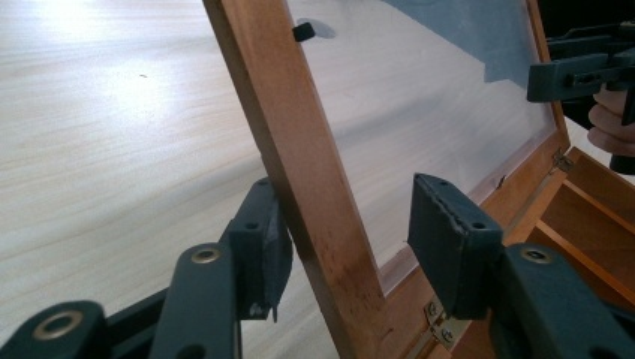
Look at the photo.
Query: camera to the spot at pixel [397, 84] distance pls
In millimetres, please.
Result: 122
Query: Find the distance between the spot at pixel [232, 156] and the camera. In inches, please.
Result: 8.0
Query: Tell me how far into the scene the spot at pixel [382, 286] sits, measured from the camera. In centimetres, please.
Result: 9.2
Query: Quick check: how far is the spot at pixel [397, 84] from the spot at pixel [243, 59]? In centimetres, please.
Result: 6.9
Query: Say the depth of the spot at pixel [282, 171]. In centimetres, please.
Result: 7.6
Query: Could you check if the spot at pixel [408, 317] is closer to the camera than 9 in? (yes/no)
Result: yes
